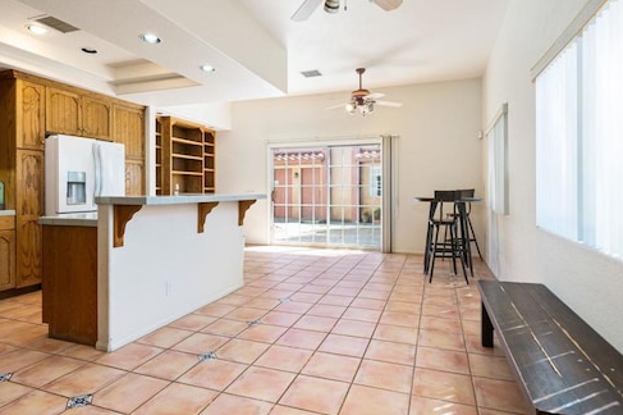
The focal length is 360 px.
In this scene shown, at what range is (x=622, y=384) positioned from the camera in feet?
3.97

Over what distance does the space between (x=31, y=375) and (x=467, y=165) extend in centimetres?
609

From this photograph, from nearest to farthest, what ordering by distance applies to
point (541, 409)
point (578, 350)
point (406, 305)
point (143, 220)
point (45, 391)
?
point (541, 409) < point (578, 350) < point (45, 391) < point (143, 220) < point (406, 305)

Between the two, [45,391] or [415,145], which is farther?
[415,145]

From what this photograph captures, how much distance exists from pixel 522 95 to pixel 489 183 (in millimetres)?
2196

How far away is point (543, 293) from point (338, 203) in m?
4.96

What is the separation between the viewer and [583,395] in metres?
1.16

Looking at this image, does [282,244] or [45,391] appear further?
[282,244]

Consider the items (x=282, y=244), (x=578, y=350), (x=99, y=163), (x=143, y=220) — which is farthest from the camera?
(x=282, y=244)

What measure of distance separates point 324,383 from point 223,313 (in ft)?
4.96

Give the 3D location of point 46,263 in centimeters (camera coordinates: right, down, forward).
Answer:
(-204, 42, 276)

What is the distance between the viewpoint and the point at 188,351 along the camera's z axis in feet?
8.32

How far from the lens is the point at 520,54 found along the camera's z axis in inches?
120

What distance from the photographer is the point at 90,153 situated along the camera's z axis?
4.36 metres

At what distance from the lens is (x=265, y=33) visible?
13.0 ft

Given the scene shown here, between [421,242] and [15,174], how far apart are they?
19.1 ft

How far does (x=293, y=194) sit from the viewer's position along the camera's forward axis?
741 centimetres

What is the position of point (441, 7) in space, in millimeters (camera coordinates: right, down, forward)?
(1299, -1999, 3509)

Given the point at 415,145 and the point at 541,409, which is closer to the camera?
the point at 541,409

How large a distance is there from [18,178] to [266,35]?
312 centimetres

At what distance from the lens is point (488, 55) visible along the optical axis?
486 centimetres

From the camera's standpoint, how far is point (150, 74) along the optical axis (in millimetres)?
4564

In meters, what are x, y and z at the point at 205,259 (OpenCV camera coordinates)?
(-1.06, 0.51, 3.57)
